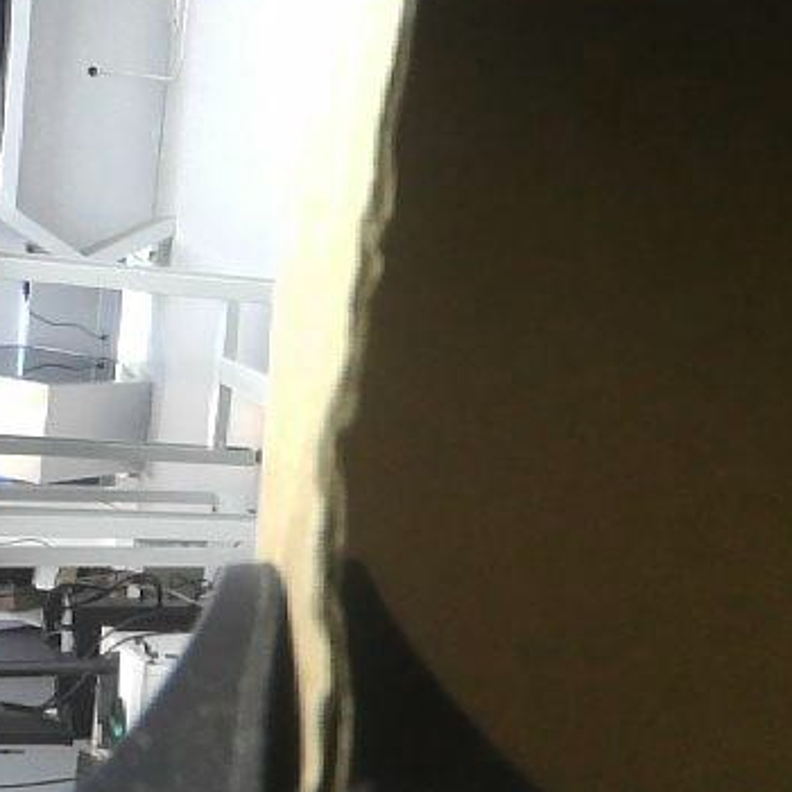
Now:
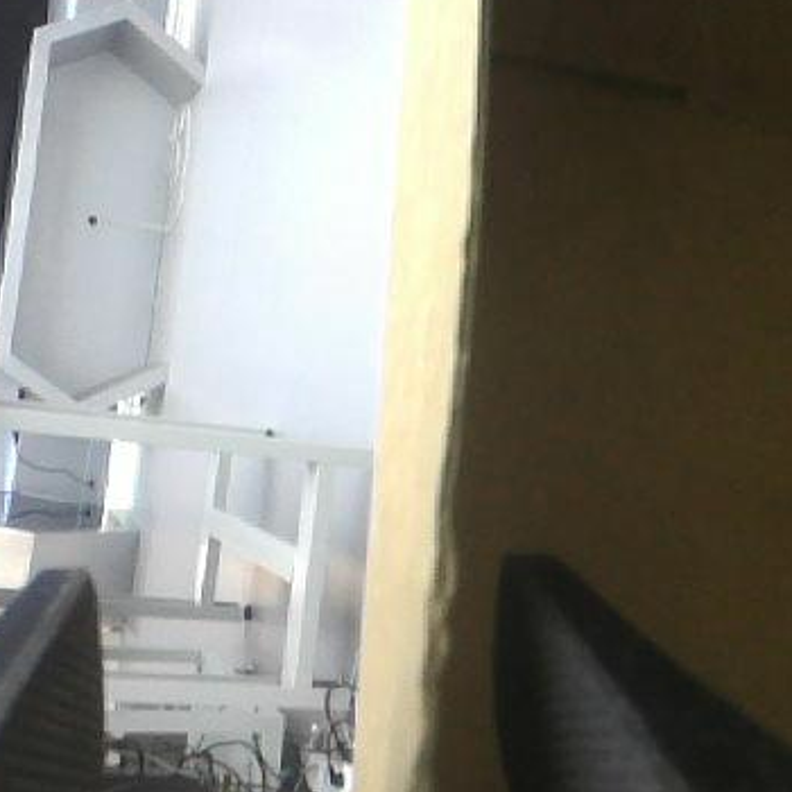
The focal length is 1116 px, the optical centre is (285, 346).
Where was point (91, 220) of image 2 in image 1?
[91, 71]
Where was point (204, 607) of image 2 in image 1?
[217, 452]
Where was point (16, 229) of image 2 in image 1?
[16, 80]
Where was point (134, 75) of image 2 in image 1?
out of view
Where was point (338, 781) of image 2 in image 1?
hidden
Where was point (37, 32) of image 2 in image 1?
out of view
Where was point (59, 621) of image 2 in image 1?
on the gripper
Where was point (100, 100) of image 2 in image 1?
out of view
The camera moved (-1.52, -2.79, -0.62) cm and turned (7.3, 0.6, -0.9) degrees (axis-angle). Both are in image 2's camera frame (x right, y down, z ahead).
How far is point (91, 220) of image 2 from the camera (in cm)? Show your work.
Match in image 1: (91, 71)
Lens distortion: small
Corrected for the turn = (91, 71) rotated by (-7.3, -0.6, 0.9) degrees = (87, 215)
Parallax in y = 215 - 220 = -5 px, too small to triangulate
Depth by eye ≈ 476.2 cm
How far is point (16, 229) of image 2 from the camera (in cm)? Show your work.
Match in image 1: (16, 80)
Lens distortion: small
Corrected for the turn = (16, 80) rotated by (-7.3, -0.6, 0.9) degrees = (13, 222)
Parallax in y = 222 - 229 = -7 px, too small to triangulate
Depth by eye ≈ 464.1 cm
